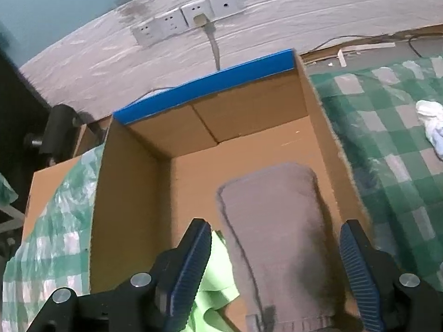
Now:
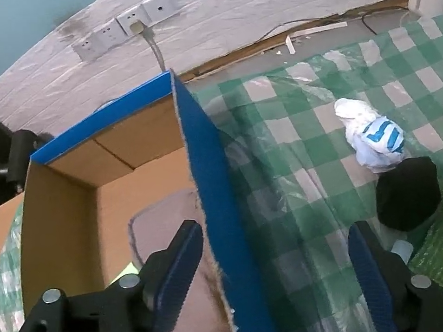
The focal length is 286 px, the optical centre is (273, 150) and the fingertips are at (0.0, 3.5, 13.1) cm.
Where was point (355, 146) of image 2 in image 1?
[433, 140]
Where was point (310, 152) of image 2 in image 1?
[395, 142]
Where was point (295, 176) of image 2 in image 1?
[385, 159]
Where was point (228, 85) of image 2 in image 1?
[318, 78]
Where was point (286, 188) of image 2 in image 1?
[378, 169]
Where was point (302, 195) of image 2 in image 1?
[392, 176]
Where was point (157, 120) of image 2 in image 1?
[258, 97]
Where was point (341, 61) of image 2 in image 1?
[416, 70]
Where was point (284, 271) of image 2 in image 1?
[379, 239]
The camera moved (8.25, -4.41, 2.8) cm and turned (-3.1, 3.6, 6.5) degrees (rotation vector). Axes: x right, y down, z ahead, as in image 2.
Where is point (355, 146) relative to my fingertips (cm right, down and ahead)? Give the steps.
In image 1: (433, 140)
Lens distortion: too large to triangulate
Depth: about 26.8 cm
Right of the camera: about 7.9 cm
Down from the camera: about -0.4 cm
Offset = (right, down, depth) - fingertips = (7.9, -0.4, 26.8) - (0.0, 3.5, 13.1) = (7.9, -3.9, 13.7) cm
Between the fingers? no
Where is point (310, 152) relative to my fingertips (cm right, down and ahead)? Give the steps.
In image 1: (395, 142)
Lens distortion: too large to triangulate
Depth: about 29.3 cm
Right of the camera = (x - centre x) * depth / focal length = (310 - 273) * 29.3 / 286 = 3.8 cm
Down from the camera = (y - centre y) * depth / focal length = (152 - 150) * 29.3 / 286 = 0.2 cm
Offset = (right, down, depth) - fingertips = (3.8, 0.2, 29.3) - (0.0, 3.5, 13.1) = (3.8, -3.3, 16.2) cm
Between the fingers? no
